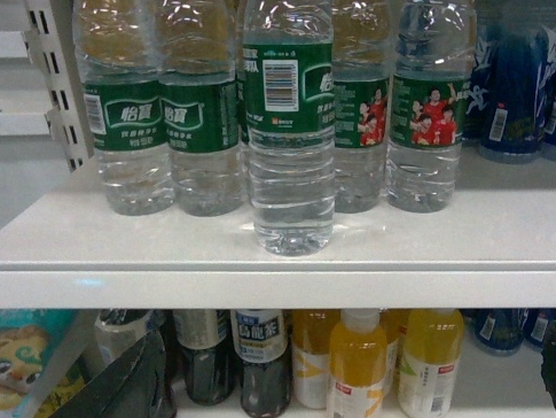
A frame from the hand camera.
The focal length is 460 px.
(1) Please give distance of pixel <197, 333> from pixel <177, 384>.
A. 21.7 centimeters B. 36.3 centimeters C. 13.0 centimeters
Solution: C
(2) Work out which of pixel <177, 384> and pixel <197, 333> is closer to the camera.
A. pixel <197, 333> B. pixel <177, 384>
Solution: A
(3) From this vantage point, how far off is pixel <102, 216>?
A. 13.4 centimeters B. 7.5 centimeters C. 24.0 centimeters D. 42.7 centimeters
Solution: D
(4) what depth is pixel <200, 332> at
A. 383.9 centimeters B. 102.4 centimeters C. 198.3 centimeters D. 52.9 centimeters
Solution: D
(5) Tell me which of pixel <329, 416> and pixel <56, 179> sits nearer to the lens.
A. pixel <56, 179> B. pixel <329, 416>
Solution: B
